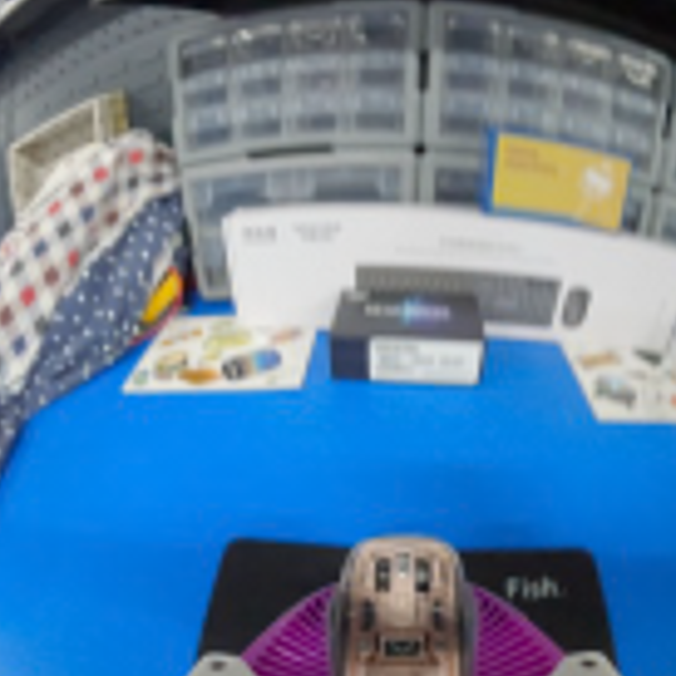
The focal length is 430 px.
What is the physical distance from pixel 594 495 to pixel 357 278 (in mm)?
319

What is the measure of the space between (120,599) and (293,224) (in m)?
0.381

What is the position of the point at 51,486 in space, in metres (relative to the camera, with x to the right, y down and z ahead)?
(-0.288, 0.124, 0.334)

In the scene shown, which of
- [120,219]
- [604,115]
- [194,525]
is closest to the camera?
[194,525]

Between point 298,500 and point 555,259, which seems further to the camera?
point 555,259

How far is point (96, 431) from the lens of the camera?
39.6 centimetres

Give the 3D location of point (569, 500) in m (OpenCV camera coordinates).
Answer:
(0.178, 0.121, 0.281)

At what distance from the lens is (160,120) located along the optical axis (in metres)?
0.606

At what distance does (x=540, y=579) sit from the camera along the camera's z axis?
227 mm

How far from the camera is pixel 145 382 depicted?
1.496ft

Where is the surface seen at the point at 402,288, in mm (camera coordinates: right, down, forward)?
(68, -55, 464)

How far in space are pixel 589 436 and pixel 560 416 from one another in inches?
1.39

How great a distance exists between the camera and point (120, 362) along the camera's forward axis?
1.636 feet

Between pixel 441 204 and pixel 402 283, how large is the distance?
0.352ft

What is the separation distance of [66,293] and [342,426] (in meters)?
0.363

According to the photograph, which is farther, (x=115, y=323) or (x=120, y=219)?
(x=120, y=219)

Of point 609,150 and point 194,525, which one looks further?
point 609,150

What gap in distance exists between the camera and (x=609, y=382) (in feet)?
1.318

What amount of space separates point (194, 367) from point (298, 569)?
278 mm

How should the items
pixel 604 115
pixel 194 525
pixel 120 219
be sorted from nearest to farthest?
1. pixel 194 525
2. pixel 604 115
3. pixel 120 219

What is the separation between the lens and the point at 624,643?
175 millimetres

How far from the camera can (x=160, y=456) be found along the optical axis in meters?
0.359

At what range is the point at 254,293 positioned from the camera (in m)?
0.495
